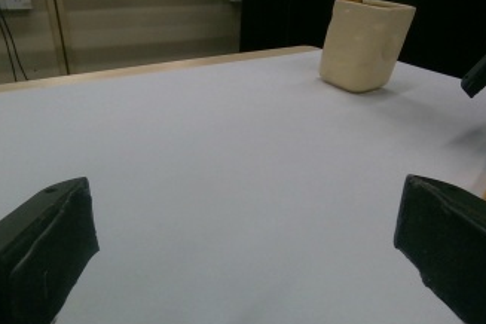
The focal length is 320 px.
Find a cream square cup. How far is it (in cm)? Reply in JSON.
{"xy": [369, 27], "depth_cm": 39.5}
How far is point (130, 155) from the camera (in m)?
0.28
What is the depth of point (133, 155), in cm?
27.9
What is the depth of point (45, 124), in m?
0.32
